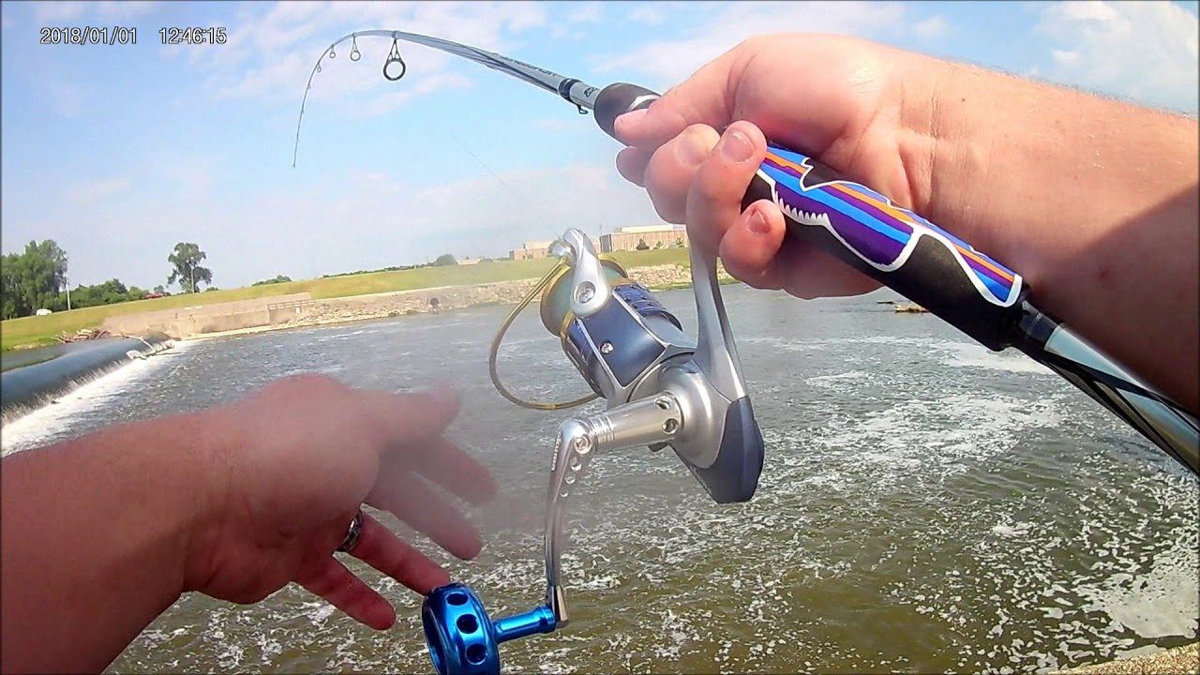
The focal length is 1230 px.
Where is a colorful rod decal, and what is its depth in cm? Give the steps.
Pixel: (874, 222)
Opposite edges: (758, 170), (1018, 292)
Apparent size = √((1018 − 758)² + (292 − 170)²) = 287 px
Physical size ≈ 14.1 cm
Distance = focal length × physical size ÷ apparent size = 1230 × 14.1 ÷ 287 = 60.4 cm
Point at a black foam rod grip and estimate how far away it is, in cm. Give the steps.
Pixel: (873, 234)
Opposite edges: (607, 86), (1016, 317)
Apparent size = √((1016 − 607)² + (317 − 86)²) = 470 px
Physical size ≈ 22.9 cm
Distance = focal length × physical size ÷ apparent size = 1230 × 22.9 ÷ 470 = 59.9 cm
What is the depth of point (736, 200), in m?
0.67
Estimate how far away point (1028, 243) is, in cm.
65.3
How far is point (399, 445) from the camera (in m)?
0.62
